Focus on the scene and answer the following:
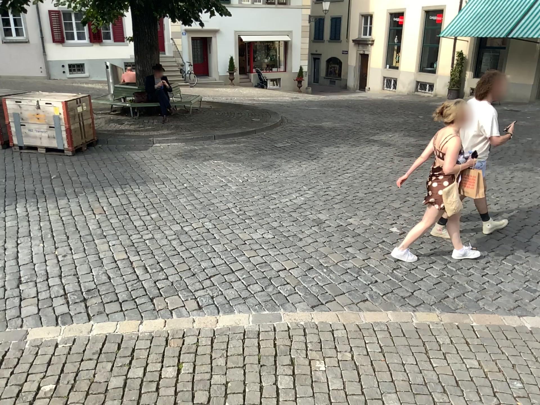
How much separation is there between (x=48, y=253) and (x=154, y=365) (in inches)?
85.3

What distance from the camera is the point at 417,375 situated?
3.03 m

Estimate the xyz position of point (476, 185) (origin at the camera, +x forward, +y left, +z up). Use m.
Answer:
(4.28, -2.02, 0.16)

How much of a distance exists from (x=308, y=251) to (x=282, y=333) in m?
1.42

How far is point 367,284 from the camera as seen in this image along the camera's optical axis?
4.18m

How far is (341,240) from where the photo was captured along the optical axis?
500 centimetres

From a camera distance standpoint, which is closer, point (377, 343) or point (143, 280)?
point (377, 343)

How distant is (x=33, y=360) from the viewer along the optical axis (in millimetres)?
3109

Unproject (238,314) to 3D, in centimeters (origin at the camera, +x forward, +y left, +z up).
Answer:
(373, 23, -93)

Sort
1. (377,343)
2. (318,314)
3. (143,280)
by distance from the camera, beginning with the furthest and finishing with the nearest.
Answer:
(143,280) > (318,314) > (377,343)

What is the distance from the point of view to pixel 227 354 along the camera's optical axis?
10.6 feet

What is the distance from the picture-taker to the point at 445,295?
4051 millimetres

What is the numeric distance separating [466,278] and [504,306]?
45cm

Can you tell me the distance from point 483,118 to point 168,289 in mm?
3549

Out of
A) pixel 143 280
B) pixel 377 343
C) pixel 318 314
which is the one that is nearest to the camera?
pixel 377 343

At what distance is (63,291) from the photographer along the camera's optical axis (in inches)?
156

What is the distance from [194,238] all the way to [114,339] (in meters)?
1.74

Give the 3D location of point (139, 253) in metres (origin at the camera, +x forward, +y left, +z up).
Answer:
(4.61, 1.30, -0.52)

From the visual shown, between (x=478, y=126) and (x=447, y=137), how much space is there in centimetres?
69

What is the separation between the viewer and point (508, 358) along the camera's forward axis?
10.6 feet

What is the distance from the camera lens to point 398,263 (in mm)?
4547
